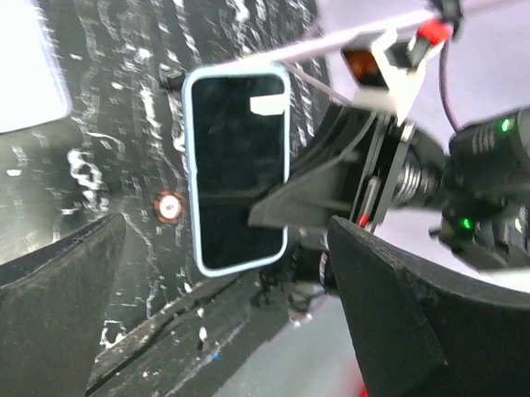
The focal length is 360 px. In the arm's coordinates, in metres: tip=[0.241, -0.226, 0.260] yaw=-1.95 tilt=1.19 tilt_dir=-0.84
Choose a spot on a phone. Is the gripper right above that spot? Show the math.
Phone: pixel (235, 104)
Spot straight below the gripper: (18, 219)
Gap right in the image ≈ 0.065 m
Gap up in the image ≈ 0.078 m
Image right, in the arm's axes = (cos(yaw), sin(yaw)) = (cos(-1.95), sin(-1.95)) = (-0.370, -0.929)
Image up, in the arm's axes = (-sin(yaw), cos(yaw)) = (0.929, -0.370)
Move = gap right × image right + gap up × image up = 0.065 × (-0.370, -0.929) + 0.078 × (0.929, -0.370) = (0.048, -0.089) m
Goal = tip + move = (0.241, -0.226) + (0.048, -0.089) = (0.289, -0.315) m
Distance to move = √(0.048² + (-0.089)²) = 0.101 m
Lined up (within 0.02 m)? 0.101 ≥ 0.02, so no
